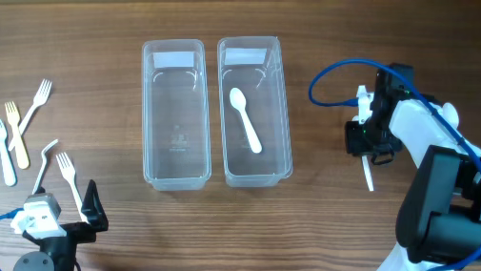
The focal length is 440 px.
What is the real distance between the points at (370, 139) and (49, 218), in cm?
59.0
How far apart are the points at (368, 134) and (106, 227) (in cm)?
50.8
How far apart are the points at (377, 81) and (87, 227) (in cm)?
57.8
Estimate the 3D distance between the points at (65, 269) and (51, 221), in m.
0.08
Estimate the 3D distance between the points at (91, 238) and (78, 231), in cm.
3.4
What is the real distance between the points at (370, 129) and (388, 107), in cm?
10.5
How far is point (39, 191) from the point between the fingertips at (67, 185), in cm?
4.9
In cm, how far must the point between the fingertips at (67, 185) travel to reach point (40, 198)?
5.3
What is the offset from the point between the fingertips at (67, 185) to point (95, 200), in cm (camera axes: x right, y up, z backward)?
5.4, -2.6, 1.7
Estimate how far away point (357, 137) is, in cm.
85.8
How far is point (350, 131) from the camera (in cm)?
86.2
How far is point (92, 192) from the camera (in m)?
0.73
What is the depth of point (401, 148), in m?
0.84
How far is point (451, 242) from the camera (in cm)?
49.4
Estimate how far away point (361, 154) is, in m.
0.86
